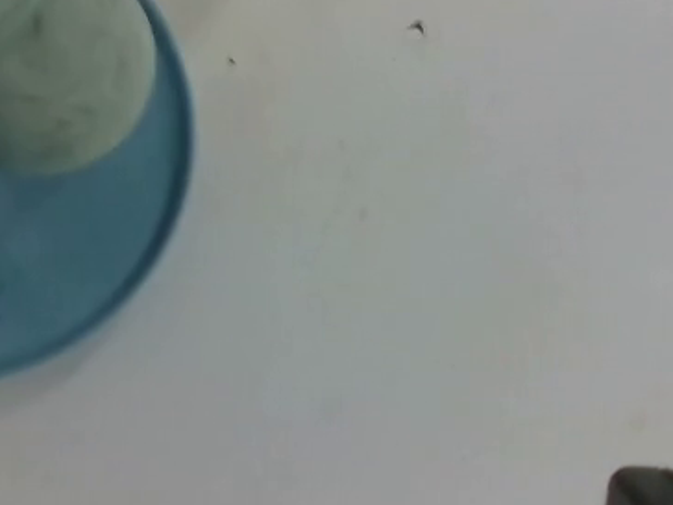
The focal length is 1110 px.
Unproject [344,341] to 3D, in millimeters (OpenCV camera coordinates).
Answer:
(3, 33, 417)

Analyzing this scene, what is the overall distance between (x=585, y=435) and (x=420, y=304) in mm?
76

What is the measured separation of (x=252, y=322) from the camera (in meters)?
0.416

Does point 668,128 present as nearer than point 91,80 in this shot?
No

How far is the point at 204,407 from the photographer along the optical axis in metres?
0.408

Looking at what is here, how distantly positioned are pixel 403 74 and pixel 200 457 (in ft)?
0.549

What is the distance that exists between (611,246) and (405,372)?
92mm

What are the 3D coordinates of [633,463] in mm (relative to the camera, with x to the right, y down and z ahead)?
(107, 77, 415)

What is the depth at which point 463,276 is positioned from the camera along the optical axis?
426 millimetres

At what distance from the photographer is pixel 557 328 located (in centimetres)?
42.4

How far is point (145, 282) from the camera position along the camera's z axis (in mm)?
416

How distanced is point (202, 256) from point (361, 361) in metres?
0.072

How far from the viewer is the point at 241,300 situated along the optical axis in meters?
0.418

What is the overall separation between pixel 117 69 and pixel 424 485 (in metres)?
0.186

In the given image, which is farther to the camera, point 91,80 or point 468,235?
point 468,235

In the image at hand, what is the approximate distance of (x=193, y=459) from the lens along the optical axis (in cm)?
40.4

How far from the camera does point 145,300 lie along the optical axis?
1.363 ft

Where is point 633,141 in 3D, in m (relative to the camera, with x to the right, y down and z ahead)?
(0.113, -0.043, 0.441)

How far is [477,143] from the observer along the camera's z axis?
43.7 centimetres

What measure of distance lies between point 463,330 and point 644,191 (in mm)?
89
